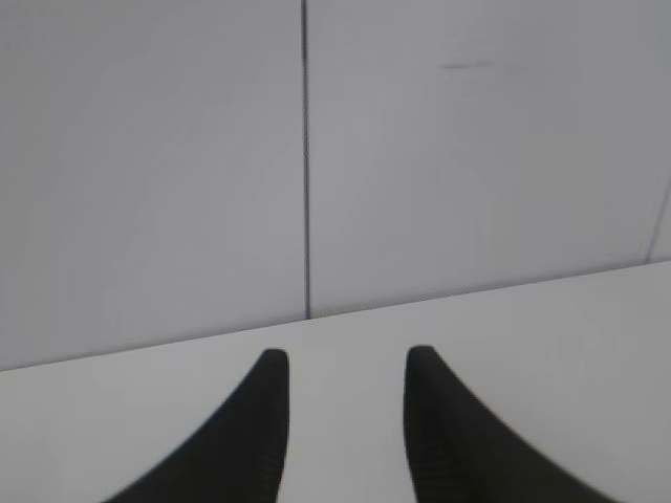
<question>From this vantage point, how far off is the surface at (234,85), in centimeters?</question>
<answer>approximately 40.0 cm</answer>
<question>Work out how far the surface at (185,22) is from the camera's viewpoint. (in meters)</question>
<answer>approximately 0.371 m</answer>
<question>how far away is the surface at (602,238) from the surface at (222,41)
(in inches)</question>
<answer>approximately 18.2 in</answer>
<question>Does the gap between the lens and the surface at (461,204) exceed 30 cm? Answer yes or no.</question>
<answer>yes</answer>
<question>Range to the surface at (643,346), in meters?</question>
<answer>approximately 0.462 m</answer>
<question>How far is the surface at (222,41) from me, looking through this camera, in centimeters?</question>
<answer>approximately 38.3 cm</answer>
